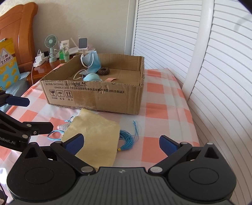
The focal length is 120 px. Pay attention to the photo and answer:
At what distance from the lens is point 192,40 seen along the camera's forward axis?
325mm

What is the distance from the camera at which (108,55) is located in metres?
0.41

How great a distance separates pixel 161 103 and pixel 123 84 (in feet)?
0.46

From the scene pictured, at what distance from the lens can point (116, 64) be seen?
43.2 cm

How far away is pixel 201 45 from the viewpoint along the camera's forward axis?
0.860 ft

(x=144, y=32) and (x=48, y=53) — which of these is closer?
(x=144, y=32)

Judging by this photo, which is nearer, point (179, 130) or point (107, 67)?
point (179, 130)

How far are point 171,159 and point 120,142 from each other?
0.15 meters

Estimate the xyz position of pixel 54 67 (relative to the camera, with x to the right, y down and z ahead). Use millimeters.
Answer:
(-430, -253, 619)

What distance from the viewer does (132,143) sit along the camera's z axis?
0.20 m

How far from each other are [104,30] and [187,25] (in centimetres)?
73.6

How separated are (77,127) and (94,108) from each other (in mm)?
78

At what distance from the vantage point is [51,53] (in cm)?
67.6

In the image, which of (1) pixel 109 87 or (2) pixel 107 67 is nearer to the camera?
(1) pixel 109 87

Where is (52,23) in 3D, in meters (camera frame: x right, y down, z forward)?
(-0.576, -0.694, 0.651)

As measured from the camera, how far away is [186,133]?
0.23 meters

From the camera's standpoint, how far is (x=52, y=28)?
675 mm
